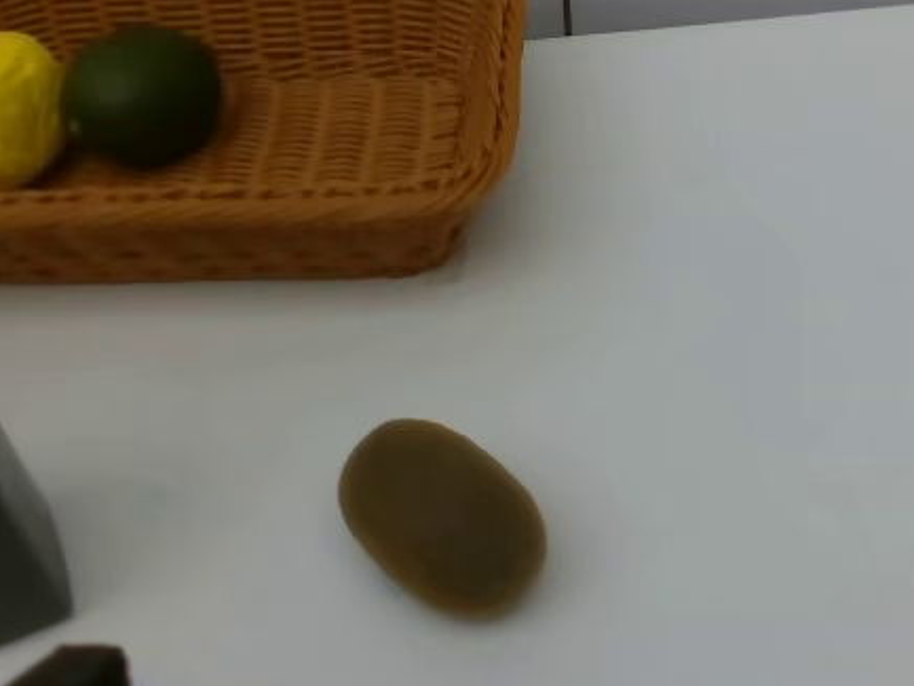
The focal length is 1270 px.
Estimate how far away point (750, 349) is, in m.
0.52
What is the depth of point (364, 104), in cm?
65.7
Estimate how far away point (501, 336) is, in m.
0.54
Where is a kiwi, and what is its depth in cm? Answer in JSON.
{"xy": [442, 516], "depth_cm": 42.5}
